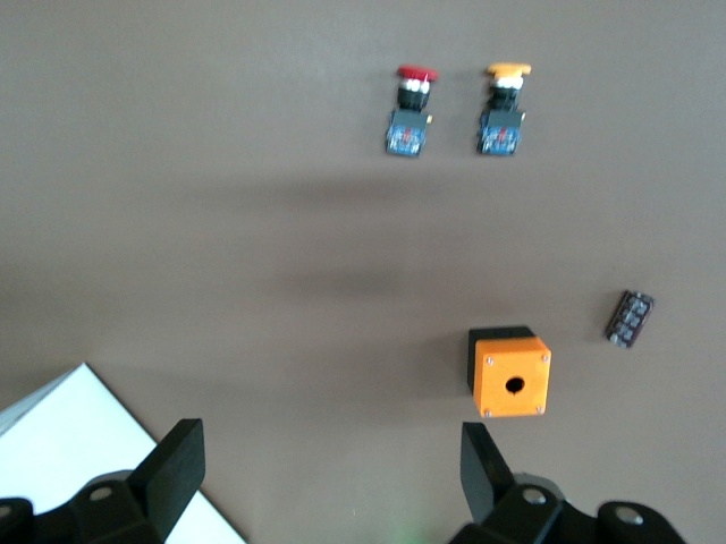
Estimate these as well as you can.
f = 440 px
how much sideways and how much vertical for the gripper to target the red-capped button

Right: 5.0cm and up: 21.6cm

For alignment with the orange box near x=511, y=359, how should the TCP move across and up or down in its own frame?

Right: 16.7cm and down: 6.6cm

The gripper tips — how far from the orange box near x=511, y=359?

34.2cm

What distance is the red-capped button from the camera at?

39.8cm

